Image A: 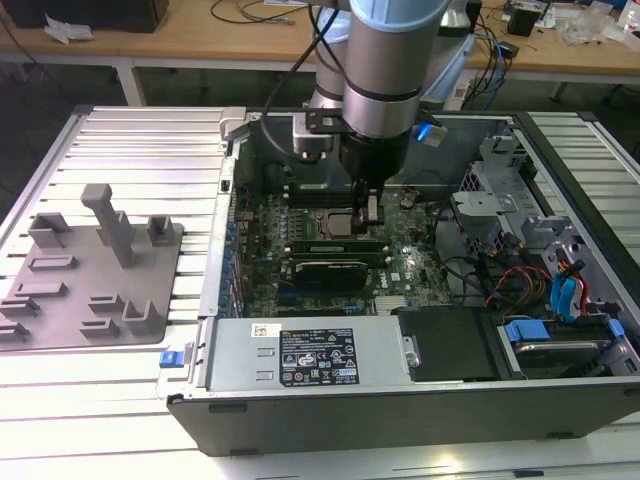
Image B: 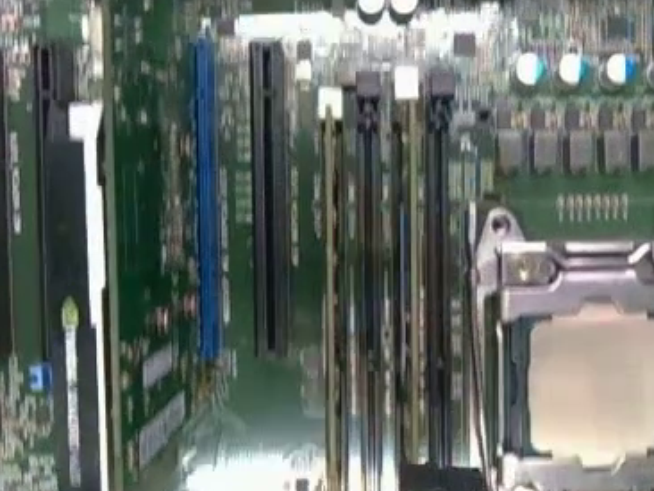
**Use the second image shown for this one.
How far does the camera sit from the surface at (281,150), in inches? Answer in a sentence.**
The surface at (281,150) sits about 8.1in away.

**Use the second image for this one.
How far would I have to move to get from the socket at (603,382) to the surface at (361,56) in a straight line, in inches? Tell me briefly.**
Just about 4.7in.

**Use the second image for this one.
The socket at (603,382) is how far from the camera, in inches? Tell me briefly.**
7.9in from the camera.

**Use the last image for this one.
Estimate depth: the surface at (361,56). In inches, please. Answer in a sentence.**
That's 8.1in.

